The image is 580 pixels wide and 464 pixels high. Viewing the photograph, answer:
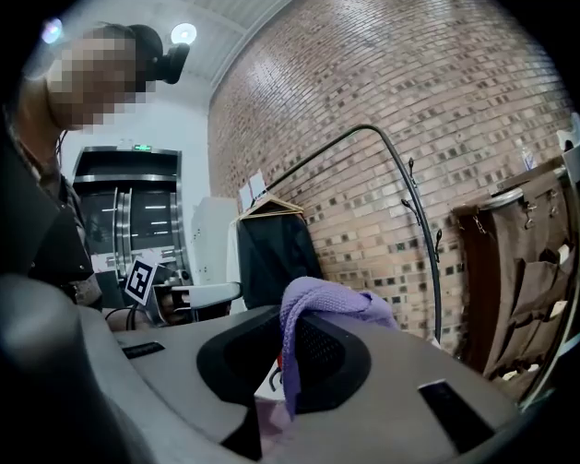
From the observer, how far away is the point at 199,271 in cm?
161.7

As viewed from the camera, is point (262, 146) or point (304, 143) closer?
point (304, 143)

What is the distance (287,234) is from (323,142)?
0.685 m

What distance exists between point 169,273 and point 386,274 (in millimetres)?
919

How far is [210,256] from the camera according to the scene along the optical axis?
126.4 centimetres

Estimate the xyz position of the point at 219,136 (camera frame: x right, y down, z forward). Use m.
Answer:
(-1.186, -1.619, 1.945)

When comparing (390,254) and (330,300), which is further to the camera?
(390,254)

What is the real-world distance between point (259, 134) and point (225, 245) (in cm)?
122.7

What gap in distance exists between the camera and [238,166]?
157.3cm

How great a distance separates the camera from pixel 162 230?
5.642 ft

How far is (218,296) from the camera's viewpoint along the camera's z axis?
0.591 feet

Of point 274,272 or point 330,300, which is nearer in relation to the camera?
point 330,300

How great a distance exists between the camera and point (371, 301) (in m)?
0.088

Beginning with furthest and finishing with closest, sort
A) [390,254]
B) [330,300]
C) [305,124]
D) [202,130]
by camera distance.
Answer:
1. [202,130]
2. [305,124]
3. [390,254]
4. [330,300]

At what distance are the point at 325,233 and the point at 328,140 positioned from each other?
63.6 centimetres

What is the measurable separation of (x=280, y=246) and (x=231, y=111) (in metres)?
2.280

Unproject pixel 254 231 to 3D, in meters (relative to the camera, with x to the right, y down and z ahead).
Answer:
(-0.217, -0.005, 0.851)

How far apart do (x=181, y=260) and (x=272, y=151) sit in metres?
1.988

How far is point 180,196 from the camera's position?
1.867 metres

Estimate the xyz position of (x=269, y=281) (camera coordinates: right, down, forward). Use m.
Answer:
(-0.118, 0.289, 0.782)

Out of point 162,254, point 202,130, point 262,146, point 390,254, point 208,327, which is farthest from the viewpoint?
point 202,130

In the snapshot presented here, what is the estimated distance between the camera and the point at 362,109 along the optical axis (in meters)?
0.643

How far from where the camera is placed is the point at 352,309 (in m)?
0.086
